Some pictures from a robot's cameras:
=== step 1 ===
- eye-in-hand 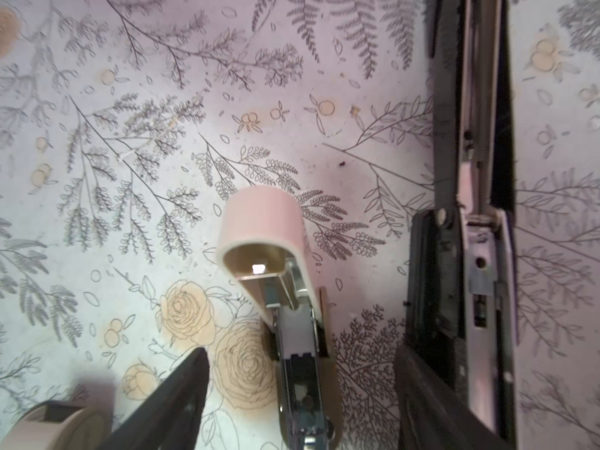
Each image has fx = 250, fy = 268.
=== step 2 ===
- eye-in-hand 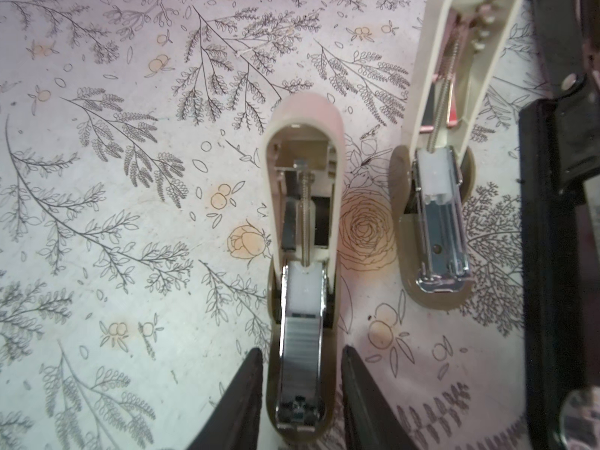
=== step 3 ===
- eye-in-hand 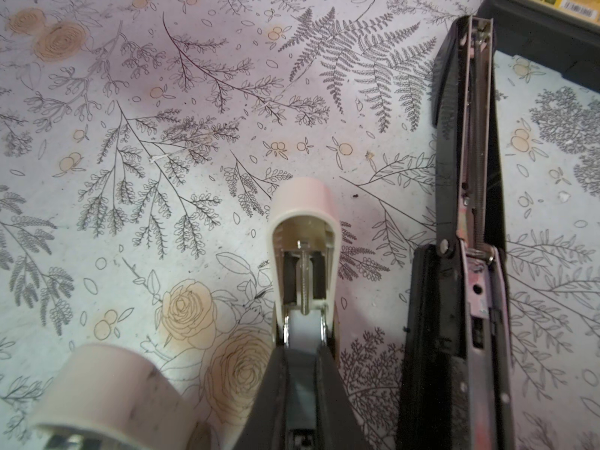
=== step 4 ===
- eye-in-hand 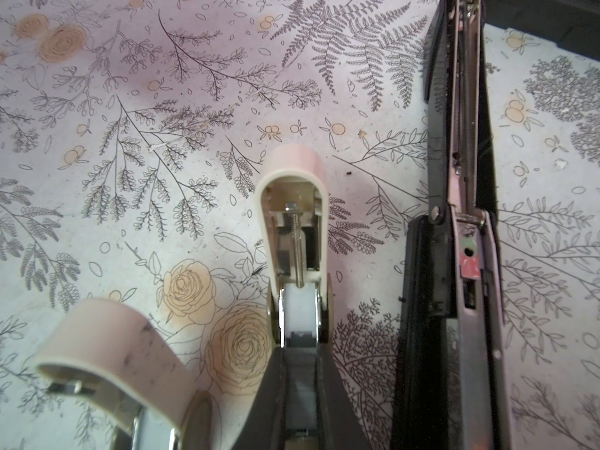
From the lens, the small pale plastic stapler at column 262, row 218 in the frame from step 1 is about 6 cm away.
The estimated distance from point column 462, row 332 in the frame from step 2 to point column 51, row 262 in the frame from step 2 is 20 cm.
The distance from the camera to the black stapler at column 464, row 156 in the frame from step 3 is 12 cm.
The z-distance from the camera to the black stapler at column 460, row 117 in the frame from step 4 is 12 cm.
